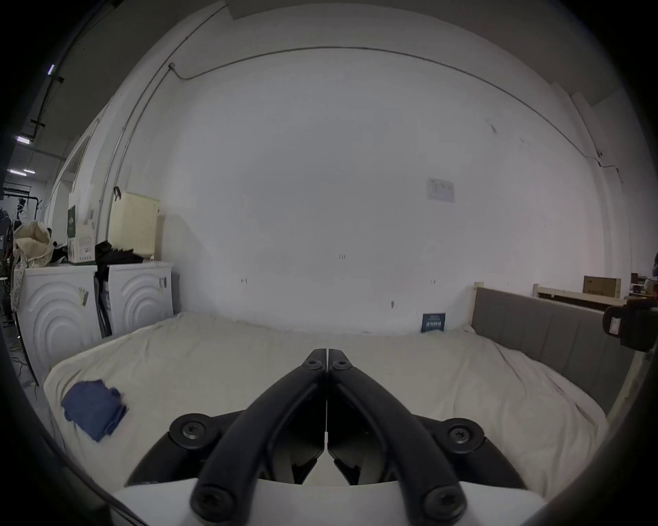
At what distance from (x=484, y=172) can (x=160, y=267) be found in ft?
8.231

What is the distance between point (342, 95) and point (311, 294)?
5.059ft

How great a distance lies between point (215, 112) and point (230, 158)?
0.664m

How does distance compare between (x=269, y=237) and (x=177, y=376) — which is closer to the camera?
(x=177, y=376)

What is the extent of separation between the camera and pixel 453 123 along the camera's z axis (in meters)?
1.126

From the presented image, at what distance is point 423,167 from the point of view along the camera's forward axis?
1.148m

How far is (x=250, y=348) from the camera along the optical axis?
2.536ft

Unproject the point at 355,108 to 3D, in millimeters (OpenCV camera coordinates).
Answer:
(197, -1178, 1163)

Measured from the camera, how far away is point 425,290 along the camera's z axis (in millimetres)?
1158

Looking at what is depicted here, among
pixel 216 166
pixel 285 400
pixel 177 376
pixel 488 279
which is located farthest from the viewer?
pixel 216 166

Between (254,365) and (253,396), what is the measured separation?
182 millimetres

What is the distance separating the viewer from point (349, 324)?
3.874ft

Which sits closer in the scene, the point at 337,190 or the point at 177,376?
the point at 177,376

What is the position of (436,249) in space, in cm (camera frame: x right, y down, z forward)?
(69.5, -9.8, 115.3)

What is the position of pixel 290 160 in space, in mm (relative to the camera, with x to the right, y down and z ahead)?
(-263, -708, 1193)

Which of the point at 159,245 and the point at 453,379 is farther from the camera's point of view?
the point at 159,245

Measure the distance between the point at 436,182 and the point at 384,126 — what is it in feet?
1.797

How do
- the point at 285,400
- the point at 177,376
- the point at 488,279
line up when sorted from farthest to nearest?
the point at 488,279 > the point at 177,376 > the point at 285,400

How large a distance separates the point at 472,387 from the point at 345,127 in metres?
1.617

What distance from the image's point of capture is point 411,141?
1148mm

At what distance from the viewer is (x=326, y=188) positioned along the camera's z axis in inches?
46.62

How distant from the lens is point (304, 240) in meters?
1.195

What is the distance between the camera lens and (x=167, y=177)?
1260 millimetres
